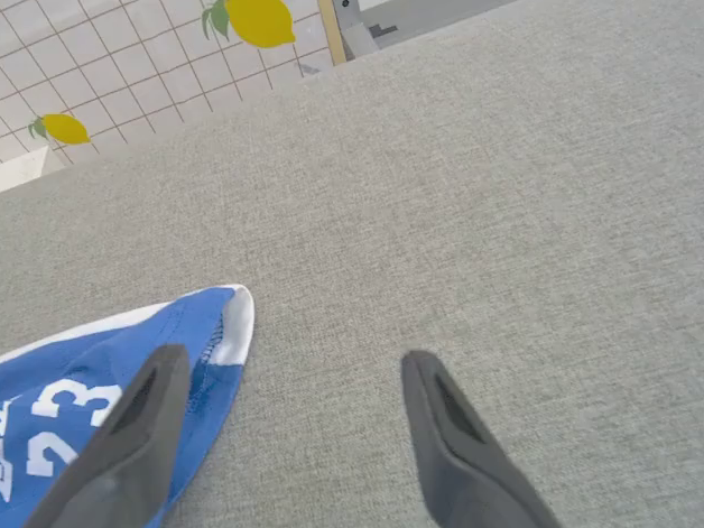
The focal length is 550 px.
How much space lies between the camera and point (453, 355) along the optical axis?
0.587 ft

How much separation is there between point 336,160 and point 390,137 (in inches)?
1.05

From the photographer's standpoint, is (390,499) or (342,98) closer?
(390,499)

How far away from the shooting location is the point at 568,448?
6.08 inches

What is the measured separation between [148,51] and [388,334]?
70.0 cm

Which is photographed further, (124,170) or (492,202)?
(124,170)

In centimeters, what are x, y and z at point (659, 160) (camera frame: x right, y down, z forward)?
(11.0, -3.6, 21.8)

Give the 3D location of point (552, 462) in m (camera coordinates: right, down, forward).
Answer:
(0.053, 0.053, 0.153)

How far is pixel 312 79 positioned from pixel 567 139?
0.160 meters

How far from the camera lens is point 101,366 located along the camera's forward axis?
18.0 centimetres

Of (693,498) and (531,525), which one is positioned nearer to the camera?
(531,525)

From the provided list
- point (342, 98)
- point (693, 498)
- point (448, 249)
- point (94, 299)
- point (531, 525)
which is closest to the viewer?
point (531, 525)

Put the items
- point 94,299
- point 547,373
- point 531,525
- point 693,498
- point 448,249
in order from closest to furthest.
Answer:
point 531,525 < point 693,498 < point 547,373 < point 448,249 < point 94,299

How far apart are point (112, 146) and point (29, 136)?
0.397 feet

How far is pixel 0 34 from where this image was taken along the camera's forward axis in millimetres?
684

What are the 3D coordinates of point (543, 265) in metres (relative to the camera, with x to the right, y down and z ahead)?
(0.063, 0.001, 0.196)

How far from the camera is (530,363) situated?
0.566 ft

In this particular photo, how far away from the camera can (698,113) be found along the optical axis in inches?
9.12

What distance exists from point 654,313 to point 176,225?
0.632ft

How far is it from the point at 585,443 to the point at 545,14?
0.240m

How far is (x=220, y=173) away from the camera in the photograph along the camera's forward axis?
0.281m

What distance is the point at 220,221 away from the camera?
251 millimetres

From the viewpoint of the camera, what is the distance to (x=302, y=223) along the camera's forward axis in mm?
236
